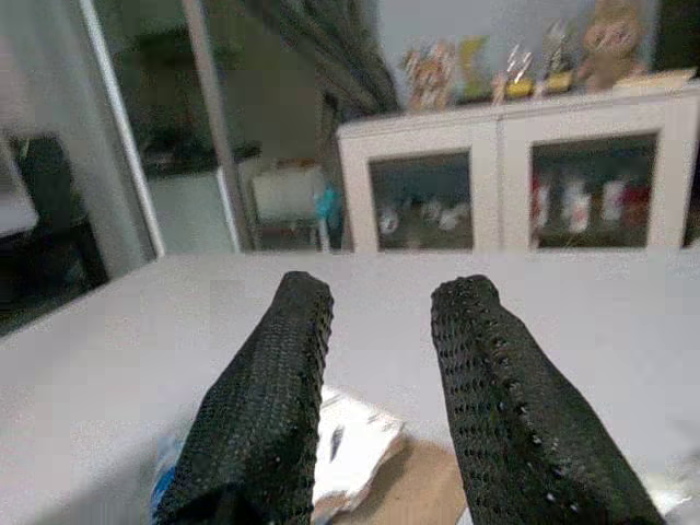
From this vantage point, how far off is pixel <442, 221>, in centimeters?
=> 110.8
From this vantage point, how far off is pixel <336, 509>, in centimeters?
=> 25.4
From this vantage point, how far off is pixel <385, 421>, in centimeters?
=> 31.2
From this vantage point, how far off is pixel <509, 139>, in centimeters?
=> 96.4
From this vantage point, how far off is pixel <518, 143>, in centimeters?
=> 96.3
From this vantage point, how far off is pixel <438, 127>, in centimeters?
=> 99.0
